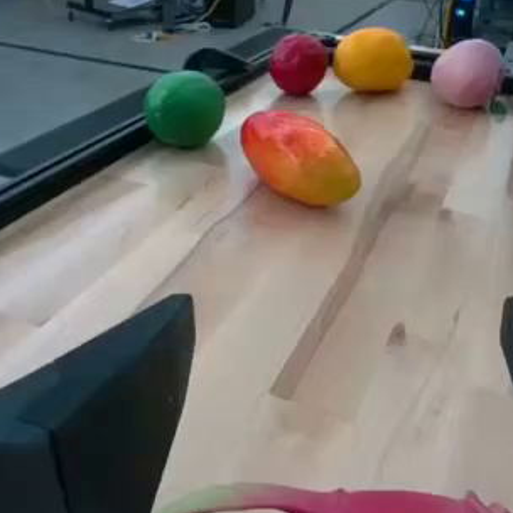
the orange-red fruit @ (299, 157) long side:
10.1 cm
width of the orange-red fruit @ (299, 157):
6.0 cm
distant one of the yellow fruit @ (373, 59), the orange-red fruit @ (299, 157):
the yellow fruit
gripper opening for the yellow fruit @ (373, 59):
8.9 cm
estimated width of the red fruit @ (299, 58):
6.5 cm
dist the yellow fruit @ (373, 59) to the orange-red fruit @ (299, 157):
27.7 cm
